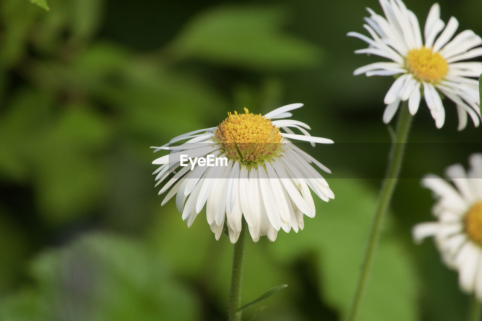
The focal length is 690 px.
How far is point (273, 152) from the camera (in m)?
0.17
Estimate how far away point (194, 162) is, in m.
0.16
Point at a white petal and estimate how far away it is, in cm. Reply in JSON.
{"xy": [187, 153], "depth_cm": 16.4}
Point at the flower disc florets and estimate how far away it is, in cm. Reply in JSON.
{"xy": [249, 138], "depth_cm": 16.7}
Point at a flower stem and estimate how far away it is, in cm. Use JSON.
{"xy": [237, 277], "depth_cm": 16.6}
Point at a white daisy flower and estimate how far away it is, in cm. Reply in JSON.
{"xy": [246, 174], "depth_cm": 16.3}
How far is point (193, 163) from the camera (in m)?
0.16
